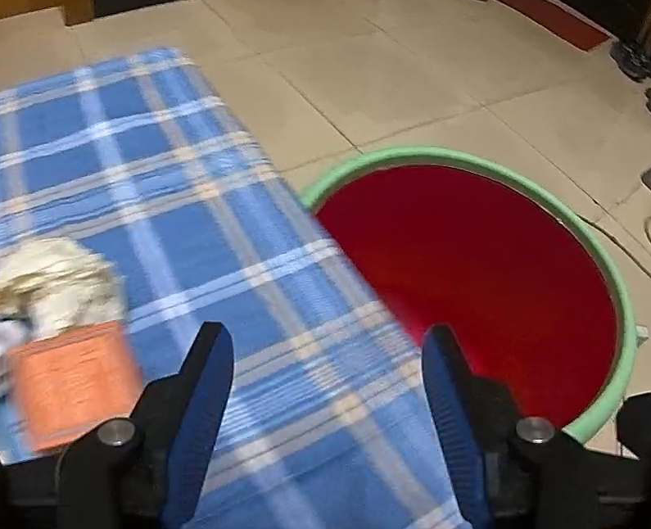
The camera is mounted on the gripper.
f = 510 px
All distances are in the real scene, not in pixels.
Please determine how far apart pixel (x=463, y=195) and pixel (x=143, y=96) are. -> 26.4cm
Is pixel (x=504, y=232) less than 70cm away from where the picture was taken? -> yes
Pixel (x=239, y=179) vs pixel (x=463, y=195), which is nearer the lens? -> pixel (x=239, y=179)
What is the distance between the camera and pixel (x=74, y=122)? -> 31.8cm
